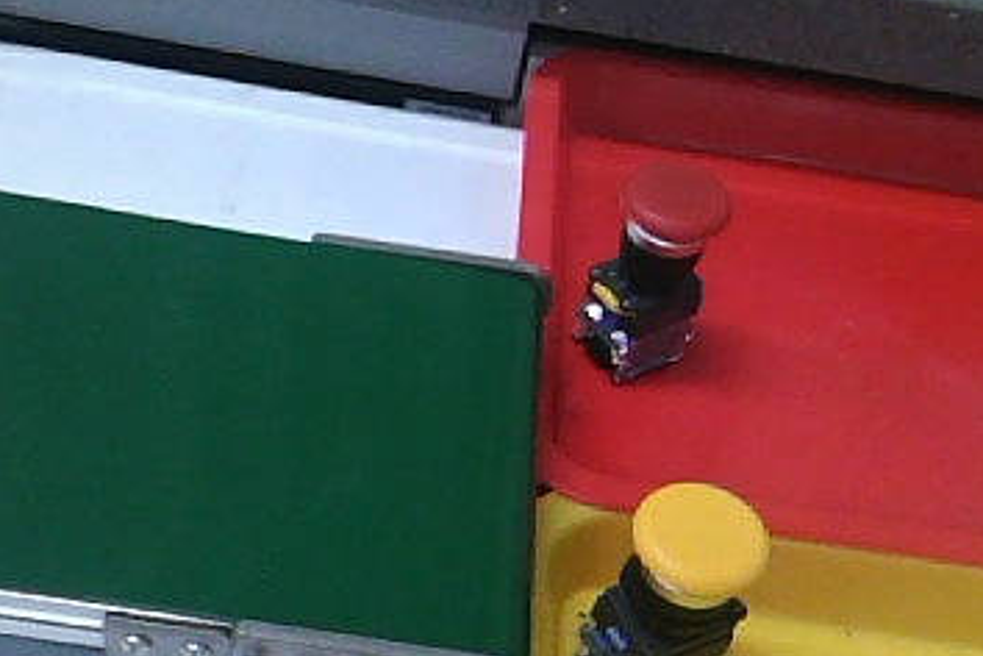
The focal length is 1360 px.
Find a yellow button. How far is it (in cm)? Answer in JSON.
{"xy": [701, 537], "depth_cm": 37.6}
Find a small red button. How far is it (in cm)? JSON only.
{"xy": [676, 204], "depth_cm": 46.3}
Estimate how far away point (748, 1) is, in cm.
54.3
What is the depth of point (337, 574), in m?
0.364
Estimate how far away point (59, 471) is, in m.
0.374
